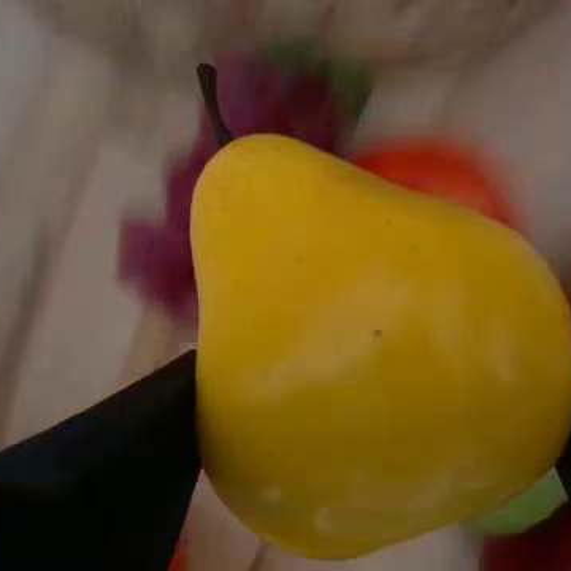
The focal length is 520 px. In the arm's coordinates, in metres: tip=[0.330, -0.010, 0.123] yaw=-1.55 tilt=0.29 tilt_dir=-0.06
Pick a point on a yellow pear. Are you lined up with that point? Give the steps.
Yellow pear: at (373, 341)
Where the gripper would land: (382, 380)
Error right in the image ≈ -0.006 m
Error up in the image ≈ 0.014 m
Image right, in the arm's axes = (cos(yaw), sin(yaw)) = (cos(-1.55), sin(-1.55)) = (0.021, -1.000)
Image up, in the arm's axes = (-sin(yaw), cos(yaw)) = (1.000, 0.021)
Move = error right × image right + error up × image up = -0.006 × (0.021, -1.000) + 0.014 × (1.000, 0.021) = (0.014, 0.006) m
Goal = tip + move = (0.330, -0.010) + (0.014, 0.006) = (0.344, -0.004) m
Distance to move = √(0.014² + 0.006²) = 0.015 m
Lined up (within 0.02 m)? 0.015 < 0.02, so yes
